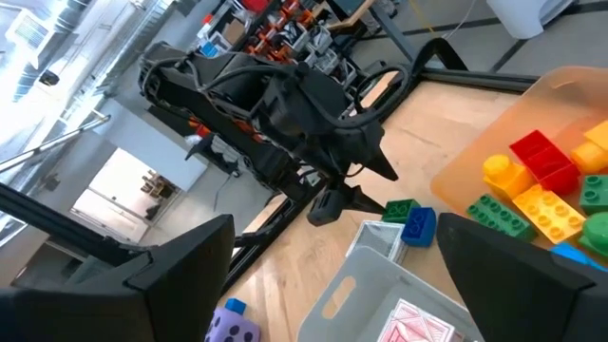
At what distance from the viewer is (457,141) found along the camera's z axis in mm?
465

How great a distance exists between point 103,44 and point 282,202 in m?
4.345

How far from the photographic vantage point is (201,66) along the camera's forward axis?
15.57 inches

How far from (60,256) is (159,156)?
6.268 feet

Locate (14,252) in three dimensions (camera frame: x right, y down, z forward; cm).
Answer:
(-378.0, 102.8, 395.6)

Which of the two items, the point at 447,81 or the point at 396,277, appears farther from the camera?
the point at 447,81

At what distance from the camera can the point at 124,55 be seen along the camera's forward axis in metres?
4.527

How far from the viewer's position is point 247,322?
524 mm

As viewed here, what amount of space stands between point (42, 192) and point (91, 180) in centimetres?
65.3

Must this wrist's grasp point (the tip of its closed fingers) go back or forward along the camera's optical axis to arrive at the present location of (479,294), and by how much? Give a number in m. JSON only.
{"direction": "back", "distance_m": 0.025}

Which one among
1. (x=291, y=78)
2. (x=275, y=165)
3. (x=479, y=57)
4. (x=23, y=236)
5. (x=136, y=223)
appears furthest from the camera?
(x=136, y=223)

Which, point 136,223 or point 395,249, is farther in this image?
point 136,223

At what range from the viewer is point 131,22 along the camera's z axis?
4.291 meters

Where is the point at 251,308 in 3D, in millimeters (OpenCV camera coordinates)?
(-109, 272, 616)

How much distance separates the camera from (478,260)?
8.3cm

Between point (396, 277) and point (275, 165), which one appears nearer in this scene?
point (396, 277)

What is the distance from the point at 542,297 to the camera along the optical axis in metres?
0.064

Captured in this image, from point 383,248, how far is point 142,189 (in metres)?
5.281

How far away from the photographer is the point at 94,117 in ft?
15.282

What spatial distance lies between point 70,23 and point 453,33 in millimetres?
3964

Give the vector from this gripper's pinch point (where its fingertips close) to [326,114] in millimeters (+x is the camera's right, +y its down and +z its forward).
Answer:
(10, -76, 195)

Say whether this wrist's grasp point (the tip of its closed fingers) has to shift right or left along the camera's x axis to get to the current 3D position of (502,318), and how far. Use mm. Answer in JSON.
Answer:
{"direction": "right", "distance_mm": 38}

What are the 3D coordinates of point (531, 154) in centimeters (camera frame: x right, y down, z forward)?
(23.1, -1.9, 31.1)

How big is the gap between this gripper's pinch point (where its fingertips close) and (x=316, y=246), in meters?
0.481

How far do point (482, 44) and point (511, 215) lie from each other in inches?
89.47

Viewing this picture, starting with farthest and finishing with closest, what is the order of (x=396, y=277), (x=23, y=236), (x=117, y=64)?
(x=117, y=64) > (x=23, y=236) > (x=396, y=277)

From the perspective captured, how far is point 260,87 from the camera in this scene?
35.8 centimetres
